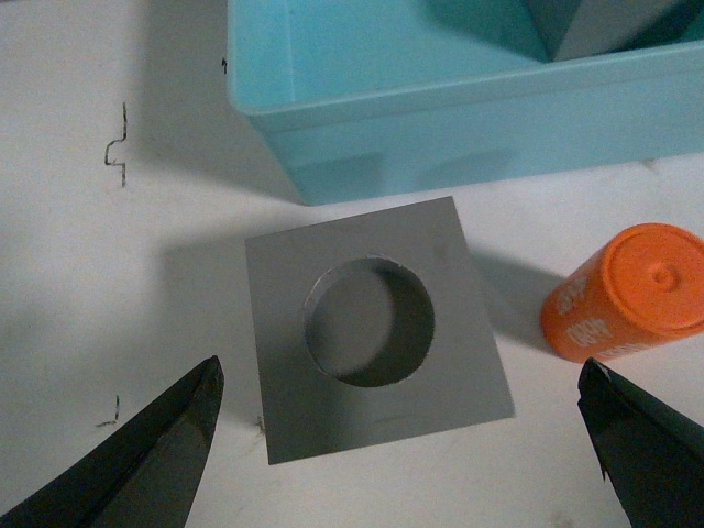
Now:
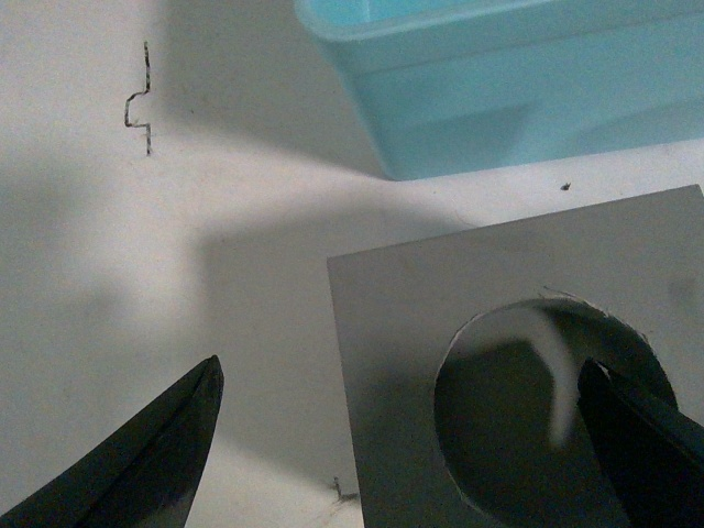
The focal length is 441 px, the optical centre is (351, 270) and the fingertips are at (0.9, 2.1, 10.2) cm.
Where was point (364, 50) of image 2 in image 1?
[266, 120]
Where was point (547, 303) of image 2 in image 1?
[371, 262]
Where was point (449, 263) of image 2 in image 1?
[316, 240]
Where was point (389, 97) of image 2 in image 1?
[288, 147]
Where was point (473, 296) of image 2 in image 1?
[330, 258]
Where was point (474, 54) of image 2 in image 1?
[331, 124]
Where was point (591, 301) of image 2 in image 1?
[392, 258]
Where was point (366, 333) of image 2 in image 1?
[266, 281]
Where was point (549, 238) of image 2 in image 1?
[372, 225]
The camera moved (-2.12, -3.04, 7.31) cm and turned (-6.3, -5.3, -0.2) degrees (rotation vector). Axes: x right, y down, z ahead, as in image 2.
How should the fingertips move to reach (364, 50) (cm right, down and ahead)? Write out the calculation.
In image 1: (266, 120)
Lens distortion: small
With the camera's turn undone = (266, 120) rotated by (6.3, 5.3, 0.2) degrees = (306, 66)
Parallax in x = 306 - 364 = -58 px
Pixels from centre = 306 - 351 = -45 px
Depth = (focal length * move right - pixels from centre * move ahead) / parallax = (441 * (-2.12) - (-45) * 7.31) / (-58) = (-934.92 - (-328.95)) / (-58) = -605.97 / (-58) = 10.4 cm
Right of the camera = (x - centre x) * depth / focal length = (364 - 351) * 10.4 / 441 = 0.3 cm
Down from the camera = (y - centre y) * depth / focal length = (50 - 270) * 10.4 / 441 = -5.2 cm
From the fingertips = (right, down, depth) - fingertips = (0.3, -5.2, 10.4) - (0.9, 2.1, 10.2) = (-0.6, -7.3, 0.2) cm
Would the fingertips close on that exact spot? no
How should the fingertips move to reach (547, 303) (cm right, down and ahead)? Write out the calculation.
In image 1: (371, 262)
Lens distortion: small
With the camera's turn undone = (371, 262) rotated by (6.3, 5.3, 0.2) degrees = (413, 213)
Parallax in x = 413 - 547 = -134 px
Pixels from centre = 413 - 351 = 62 px
Depth = (focal length * move right - pixels from centre * move ahead) / parallax = (441 * (-2.12) - 62 * 7.31) / (-134) = (-934.92 - 453.22) / (-134) = -1388.14 / (-134) = 10.4 cm
Right of the camera = (x - centre x) * depth / focal length = (547 - 351) * 10.4 / 441 = 4.6 cm
Down from the camera = (y - centre y) * depth / focal length = (303 - 270) * 10.4 / 441 = 0.8 cm
From the fingertips = (right, down, depth) - fingertips = (4.6, 0.8, 10.4) - (0.9, 2.1, 10.2) = (3.7, -1.3, 0.2) cm
Would the fingertips close on that exact spot? maybe
